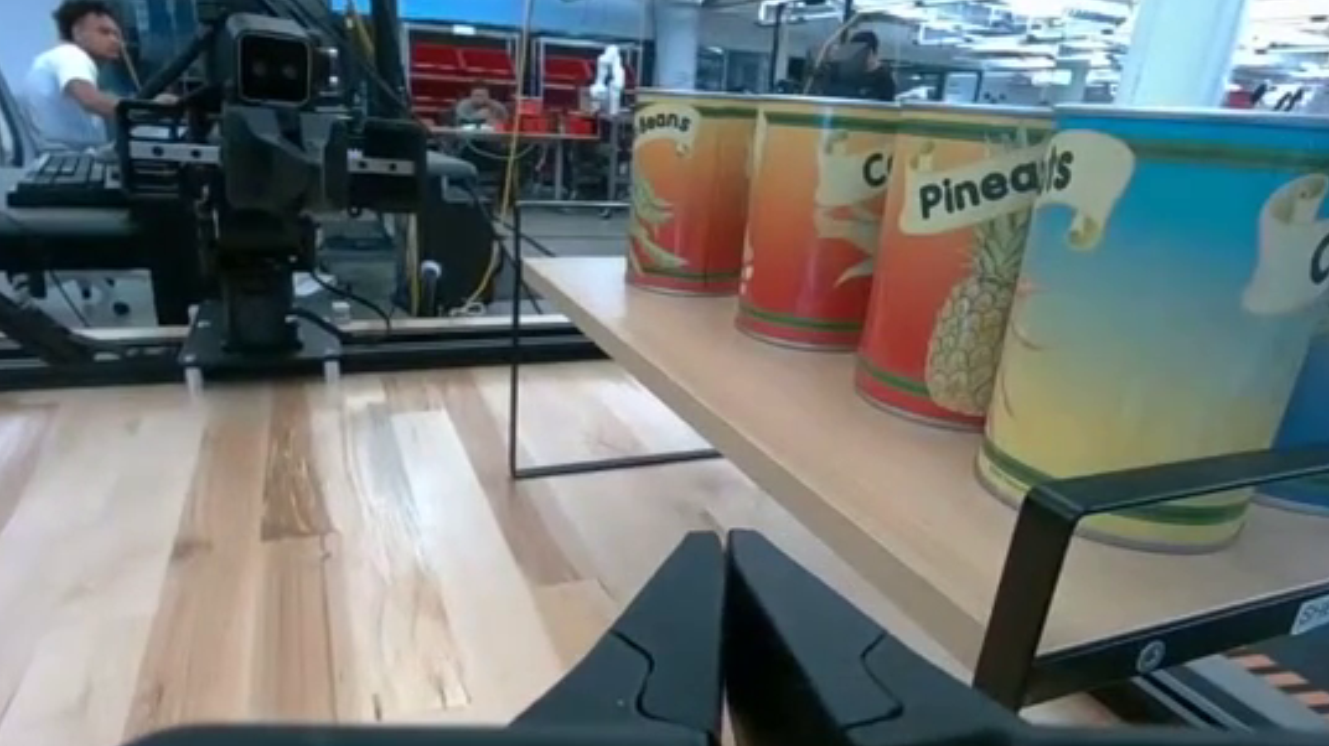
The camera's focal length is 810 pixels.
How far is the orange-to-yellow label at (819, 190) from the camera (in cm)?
31.9
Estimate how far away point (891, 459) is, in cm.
23.7
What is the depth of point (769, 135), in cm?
34.0
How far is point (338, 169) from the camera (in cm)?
51.3
